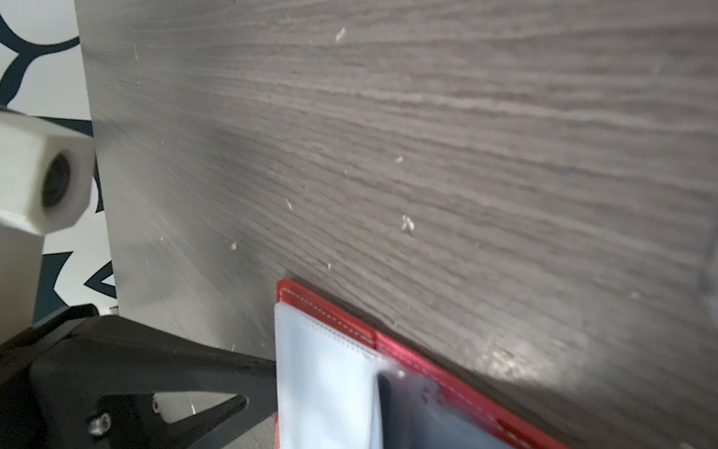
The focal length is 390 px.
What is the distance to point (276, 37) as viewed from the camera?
0.141 m

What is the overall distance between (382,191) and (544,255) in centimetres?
4.6

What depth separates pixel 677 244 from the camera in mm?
55

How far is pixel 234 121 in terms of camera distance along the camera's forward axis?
17.4 cm

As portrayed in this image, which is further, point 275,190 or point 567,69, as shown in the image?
point 275,190

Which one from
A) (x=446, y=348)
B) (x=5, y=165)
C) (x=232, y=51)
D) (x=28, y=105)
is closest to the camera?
(x=446, y=348)

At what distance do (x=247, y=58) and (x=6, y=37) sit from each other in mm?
507

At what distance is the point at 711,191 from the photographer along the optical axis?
52 mm

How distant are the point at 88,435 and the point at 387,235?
0.121 meters

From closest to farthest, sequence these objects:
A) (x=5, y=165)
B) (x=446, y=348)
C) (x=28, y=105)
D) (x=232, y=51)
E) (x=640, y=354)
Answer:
(x=640, y=354), (x=446, y=348), (x=5, y=165), (x=232, y=51), (x=28, y=105)

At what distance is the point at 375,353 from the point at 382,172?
4.9 centimetres

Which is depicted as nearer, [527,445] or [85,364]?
[527,445]

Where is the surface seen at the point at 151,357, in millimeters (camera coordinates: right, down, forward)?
(-73, 45, 141)

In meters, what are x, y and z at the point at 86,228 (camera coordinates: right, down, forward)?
(-0.378, 0.010, 0.580)

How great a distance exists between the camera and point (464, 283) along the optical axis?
0.283 feet

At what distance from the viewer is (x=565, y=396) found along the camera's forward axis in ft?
0.227

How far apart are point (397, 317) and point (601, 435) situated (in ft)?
0.177

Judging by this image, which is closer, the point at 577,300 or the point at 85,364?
the point at 577,300

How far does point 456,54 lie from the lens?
0.276ft

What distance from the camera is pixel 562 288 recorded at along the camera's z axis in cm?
6.9

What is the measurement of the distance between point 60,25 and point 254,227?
511 mm

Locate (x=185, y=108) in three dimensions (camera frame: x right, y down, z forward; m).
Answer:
(-0.090, -0.055, 0.222)

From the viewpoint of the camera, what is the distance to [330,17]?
11.6 cm
